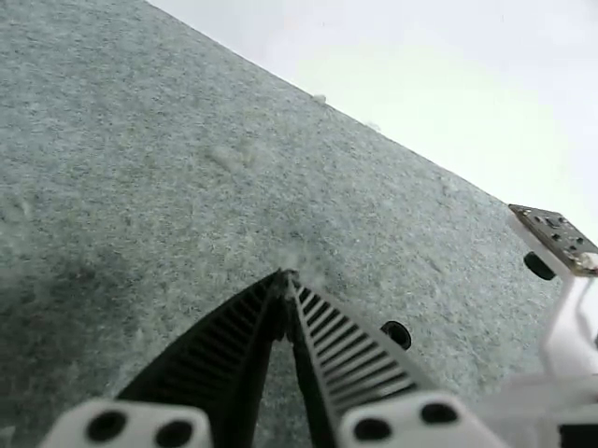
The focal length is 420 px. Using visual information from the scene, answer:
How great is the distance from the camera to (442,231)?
37.5 cm

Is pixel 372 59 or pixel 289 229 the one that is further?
pixel 372 59

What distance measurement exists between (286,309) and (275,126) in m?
0.269

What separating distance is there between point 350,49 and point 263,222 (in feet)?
0.719

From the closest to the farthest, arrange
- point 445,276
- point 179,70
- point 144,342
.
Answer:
point 144,342 < point 445,276 < point 179,70

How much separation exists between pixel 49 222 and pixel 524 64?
0.397 metres

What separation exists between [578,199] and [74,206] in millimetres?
472

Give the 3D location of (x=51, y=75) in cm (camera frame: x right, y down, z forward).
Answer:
(-16.9, -10.2, 28.9)

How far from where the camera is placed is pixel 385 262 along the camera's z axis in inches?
12.24

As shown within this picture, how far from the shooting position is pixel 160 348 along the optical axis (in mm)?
197

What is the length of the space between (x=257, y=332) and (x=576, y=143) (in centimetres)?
43.0

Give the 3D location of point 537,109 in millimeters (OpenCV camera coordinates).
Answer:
(227, -109, 402)

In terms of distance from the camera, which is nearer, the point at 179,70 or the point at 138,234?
the point at 138,234

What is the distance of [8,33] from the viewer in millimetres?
299

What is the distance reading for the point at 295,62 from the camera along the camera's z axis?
16.67 inches

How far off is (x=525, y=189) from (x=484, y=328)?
0.694 feet

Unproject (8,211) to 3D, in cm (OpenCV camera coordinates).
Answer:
(-14.4, -0.6, 21.0)

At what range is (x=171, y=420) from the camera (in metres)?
0.072

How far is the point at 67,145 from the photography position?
10.01 inches

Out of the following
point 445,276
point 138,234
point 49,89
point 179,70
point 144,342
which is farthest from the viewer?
point 179,70

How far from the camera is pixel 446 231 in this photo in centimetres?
37.7

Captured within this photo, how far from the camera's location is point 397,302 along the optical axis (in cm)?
28.8

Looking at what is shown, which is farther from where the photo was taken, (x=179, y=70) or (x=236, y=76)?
(x=236, y=76)
